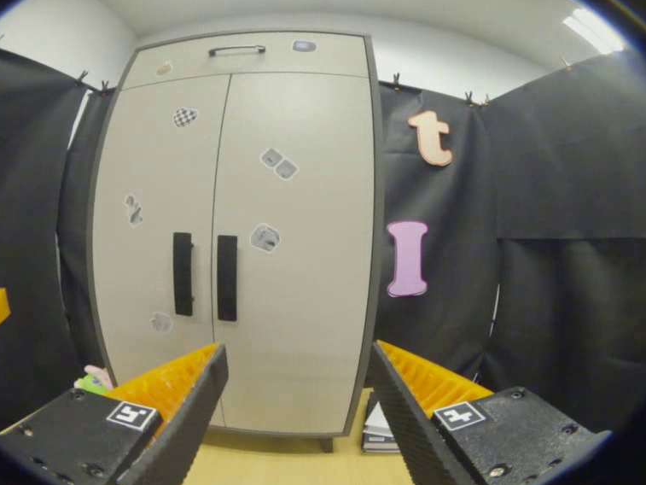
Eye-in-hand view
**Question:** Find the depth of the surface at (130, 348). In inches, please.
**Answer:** 15.9

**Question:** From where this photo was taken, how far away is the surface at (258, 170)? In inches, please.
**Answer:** 16.0

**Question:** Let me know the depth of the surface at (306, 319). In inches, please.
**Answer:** 16.8

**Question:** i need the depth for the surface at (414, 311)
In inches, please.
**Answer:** 39.8

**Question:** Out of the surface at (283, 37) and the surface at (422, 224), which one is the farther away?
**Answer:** surface at (422, 224)

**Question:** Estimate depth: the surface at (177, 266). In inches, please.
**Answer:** 14.7

